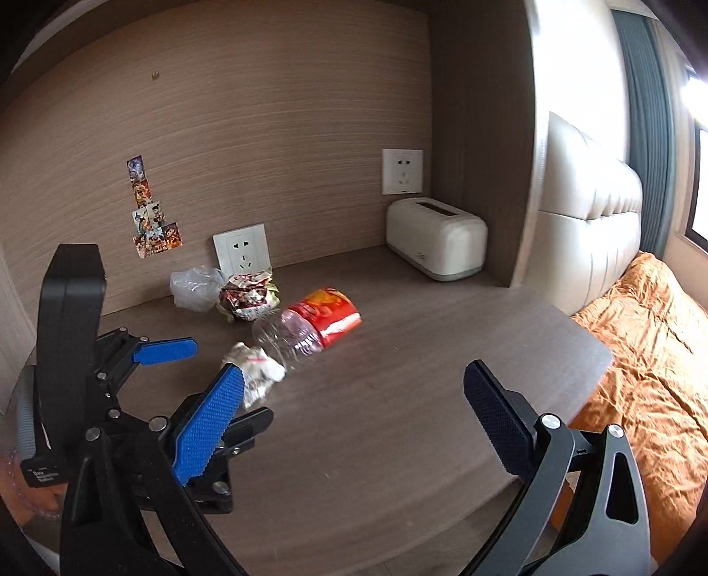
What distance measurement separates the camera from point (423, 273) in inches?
16.64

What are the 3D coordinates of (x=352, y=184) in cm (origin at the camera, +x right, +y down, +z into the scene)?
(0.0, -18.0, 43.6)

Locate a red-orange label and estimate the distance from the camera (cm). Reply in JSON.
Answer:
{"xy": [331, 315], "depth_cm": 27.6}

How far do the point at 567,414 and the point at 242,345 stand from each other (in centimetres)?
33.5

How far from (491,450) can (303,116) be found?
47.3cm

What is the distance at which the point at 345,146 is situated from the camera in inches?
15.66

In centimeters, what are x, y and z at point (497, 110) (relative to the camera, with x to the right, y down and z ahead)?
(21.3, -26.6, 29.2)

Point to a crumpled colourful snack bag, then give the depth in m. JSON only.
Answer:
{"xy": [248, 297], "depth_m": 0.307}

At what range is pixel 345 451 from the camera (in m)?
0.188

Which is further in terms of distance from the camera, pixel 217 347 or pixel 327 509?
pixel 217 347

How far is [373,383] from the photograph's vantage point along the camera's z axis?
0.248 meters

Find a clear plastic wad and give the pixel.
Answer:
(195, 288)

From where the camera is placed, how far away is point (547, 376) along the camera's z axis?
22.9 cm

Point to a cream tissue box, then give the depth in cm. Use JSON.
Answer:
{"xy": [435, 239], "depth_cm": 36.9}

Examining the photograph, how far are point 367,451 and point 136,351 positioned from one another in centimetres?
19.5

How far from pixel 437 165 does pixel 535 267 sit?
0.320 meters

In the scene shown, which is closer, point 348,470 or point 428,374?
point 348,470

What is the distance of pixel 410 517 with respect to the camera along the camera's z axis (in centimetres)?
13.6

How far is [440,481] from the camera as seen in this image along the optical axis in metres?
0.159

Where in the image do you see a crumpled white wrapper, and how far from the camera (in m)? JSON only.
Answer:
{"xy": [257, 370], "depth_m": 0.217}

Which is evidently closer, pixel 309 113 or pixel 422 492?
pixel 422 492

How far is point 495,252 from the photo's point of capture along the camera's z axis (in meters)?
0.388
